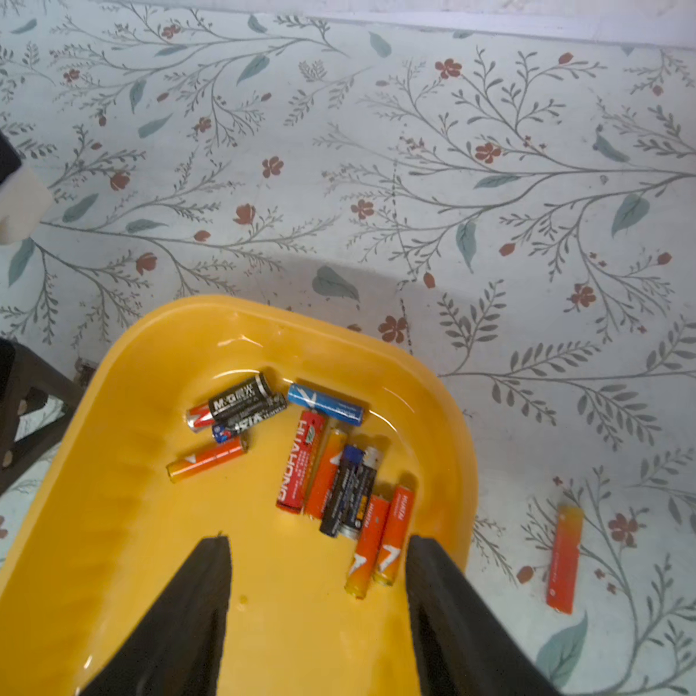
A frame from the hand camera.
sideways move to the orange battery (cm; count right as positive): 12
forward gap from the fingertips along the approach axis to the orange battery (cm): 6
